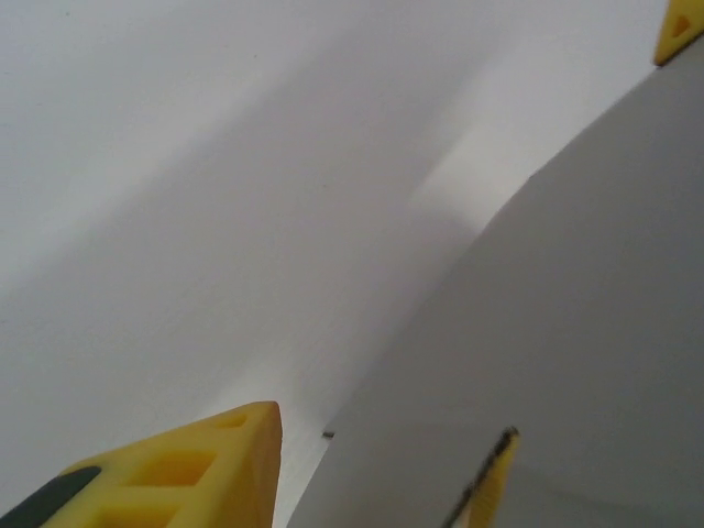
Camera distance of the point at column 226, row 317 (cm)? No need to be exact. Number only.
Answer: 22
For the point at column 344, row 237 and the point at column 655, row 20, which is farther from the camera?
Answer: point at column 655, row 20
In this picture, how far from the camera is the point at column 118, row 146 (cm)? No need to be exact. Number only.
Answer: 23
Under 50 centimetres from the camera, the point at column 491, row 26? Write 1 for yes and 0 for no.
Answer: 1
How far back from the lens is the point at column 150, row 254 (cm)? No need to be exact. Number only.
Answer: 22
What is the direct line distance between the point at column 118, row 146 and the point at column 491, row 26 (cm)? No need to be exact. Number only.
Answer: 28
